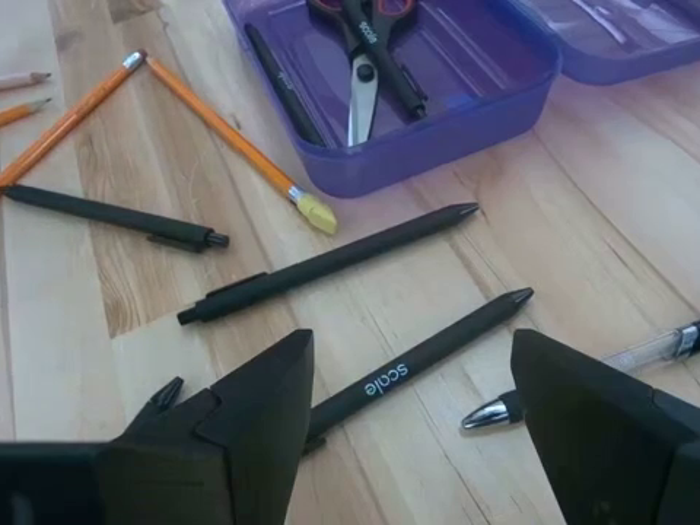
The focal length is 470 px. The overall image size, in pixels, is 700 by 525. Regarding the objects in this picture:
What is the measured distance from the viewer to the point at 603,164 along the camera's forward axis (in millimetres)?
232

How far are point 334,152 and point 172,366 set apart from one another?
0.116 metres

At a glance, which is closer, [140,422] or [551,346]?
[551,346]

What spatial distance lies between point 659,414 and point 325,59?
0.286 metres

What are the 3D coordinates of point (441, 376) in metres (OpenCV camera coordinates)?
(0.037, 0.046, 0.187)

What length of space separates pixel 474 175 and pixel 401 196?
0.127 ft

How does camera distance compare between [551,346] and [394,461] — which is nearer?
[551,346]

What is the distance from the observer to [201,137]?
279 mm

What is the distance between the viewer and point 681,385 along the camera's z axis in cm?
17.2

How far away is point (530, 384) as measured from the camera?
0.095 m

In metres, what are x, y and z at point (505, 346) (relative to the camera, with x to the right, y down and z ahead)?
(0.063, 0.034, 0.190)

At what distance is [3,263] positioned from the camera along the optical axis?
0.810ft

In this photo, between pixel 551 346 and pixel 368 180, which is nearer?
pixel 551 346

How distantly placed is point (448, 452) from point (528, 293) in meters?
0.072

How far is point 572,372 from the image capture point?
3.14 inches

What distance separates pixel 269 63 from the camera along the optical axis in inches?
11.48

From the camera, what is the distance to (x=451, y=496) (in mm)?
164

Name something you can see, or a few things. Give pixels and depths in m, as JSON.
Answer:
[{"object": "black pen", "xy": [403, 375], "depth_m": 0.183}]
